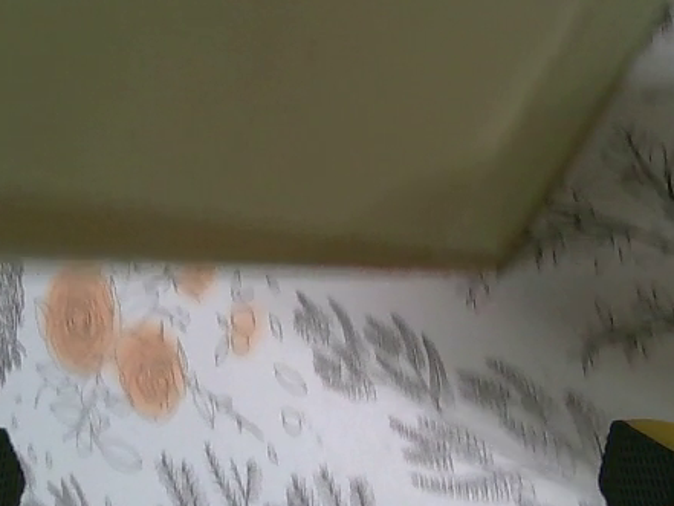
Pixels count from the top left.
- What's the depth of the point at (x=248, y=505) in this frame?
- around 17 centimeters
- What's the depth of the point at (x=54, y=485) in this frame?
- around 22 centimeters
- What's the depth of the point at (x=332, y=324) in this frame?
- around 16 centimeters
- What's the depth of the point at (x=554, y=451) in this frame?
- around 13 centimeters
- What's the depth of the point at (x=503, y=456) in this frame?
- around 14 centimeters
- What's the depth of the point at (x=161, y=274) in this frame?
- around 19 centimeters
